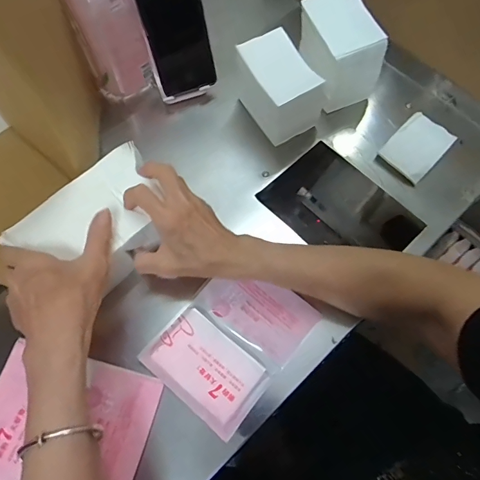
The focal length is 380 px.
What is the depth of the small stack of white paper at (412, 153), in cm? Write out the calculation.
Opposite edges: (437, 124), (396, 171)
True size: about 8.1 cm
Size in pixels = sqrt((437 - 396)^2 + (171 - 124)^2) = 62 px
Depth = focal length * true size / size in pixels = 380 * 8.1 / 62 = 49.6 cm
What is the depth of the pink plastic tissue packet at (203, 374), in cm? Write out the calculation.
Opposite edges: (163, 328), (250, 411)
True size: about 12.2 cm
Size in pixels = sqrt((250 - 163)^2 + (411 - 328)^2) = 120 px
Depth = focal length * true size / size in pixels = 380 * 12.2 / 120 = 38.6 cm
